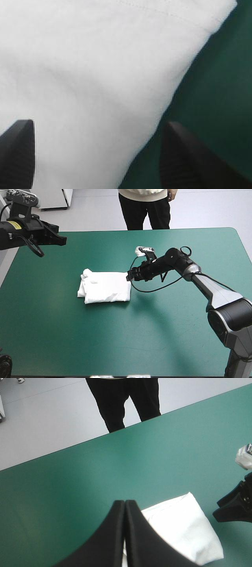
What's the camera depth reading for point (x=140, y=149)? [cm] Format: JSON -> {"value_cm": 20.3}
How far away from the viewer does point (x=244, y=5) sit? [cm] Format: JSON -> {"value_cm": 18.6}
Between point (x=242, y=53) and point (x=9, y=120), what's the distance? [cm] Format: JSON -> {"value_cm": 14.9}
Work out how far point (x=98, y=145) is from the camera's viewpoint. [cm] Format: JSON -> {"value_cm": 20.0}
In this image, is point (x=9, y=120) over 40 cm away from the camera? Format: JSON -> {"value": false}
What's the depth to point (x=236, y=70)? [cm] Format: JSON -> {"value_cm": 18.6}
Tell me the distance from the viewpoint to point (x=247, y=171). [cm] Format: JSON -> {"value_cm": 18.2}
